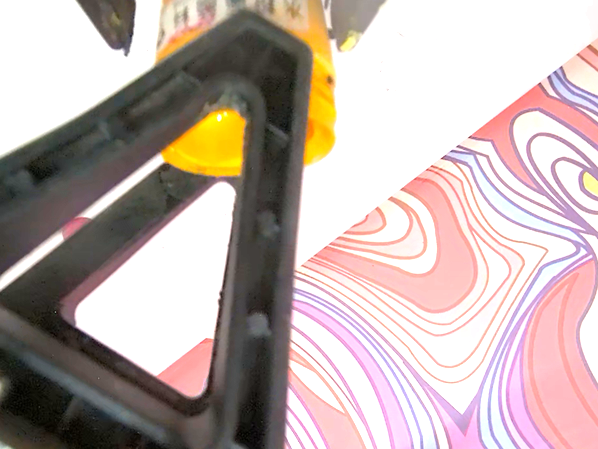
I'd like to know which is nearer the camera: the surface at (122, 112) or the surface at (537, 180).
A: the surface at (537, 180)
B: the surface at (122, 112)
B
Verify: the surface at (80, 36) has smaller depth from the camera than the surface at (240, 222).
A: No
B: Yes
A
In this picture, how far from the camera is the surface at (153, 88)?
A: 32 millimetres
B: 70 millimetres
B
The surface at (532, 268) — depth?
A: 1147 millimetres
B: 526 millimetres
B
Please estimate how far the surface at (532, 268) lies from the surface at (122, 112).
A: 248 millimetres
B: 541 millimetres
B
